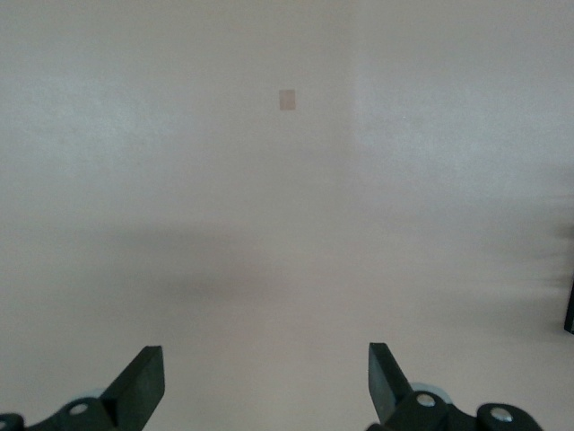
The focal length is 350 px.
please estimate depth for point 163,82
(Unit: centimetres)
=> 52.6 centimetres.
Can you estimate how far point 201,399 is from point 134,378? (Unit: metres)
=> 0.537 metres.
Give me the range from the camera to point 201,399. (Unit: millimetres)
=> 589 millimetres.
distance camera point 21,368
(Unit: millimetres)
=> 598 millimetres.
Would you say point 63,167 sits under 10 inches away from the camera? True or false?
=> False.
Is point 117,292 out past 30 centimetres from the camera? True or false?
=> True.
